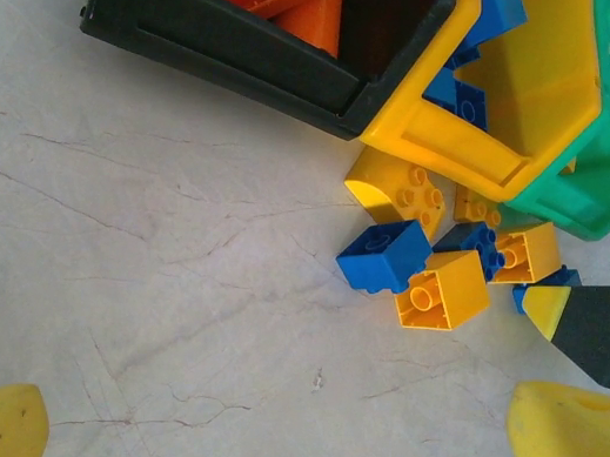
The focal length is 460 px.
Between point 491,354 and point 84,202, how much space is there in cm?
26.4

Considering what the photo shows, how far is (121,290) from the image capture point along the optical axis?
0.17 meters

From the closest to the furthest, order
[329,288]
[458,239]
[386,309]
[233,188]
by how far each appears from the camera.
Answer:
[233,188] < [329,288] < [386,309] < [458,239]

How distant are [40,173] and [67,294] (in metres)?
0.04

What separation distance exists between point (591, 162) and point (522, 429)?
0.33 m

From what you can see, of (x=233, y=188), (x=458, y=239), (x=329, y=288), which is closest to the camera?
(x=233, y=188)

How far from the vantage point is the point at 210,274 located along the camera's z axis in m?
0.19

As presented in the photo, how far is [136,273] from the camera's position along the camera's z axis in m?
0.17

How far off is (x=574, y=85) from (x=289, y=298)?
194 millimetres

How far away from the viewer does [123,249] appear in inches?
6.62

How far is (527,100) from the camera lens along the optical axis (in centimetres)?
27.8

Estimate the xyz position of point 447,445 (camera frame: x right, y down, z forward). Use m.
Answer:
(0.082, 0.125, 0.270)

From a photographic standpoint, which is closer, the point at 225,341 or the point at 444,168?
the point at 225,341

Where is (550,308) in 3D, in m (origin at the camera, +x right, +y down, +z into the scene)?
(0.146, 0.048, 0.284)

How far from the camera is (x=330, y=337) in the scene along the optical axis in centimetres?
22.5

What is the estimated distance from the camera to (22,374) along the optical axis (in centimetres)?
14.3

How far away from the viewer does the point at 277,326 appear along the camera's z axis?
0.21 meters

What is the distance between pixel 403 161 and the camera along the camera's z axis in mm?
243

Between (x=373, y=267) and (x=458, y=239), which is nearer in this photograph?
(x=373, y=267)

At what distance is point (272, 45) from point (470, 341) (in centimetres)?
22.0

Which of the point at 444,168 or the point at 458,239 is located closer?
the point at 444,168

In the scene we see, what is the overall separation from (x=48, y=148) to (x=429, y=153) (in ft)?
0.55

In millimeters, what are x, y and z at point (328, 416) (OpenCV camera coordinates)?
(11, 89, 219)
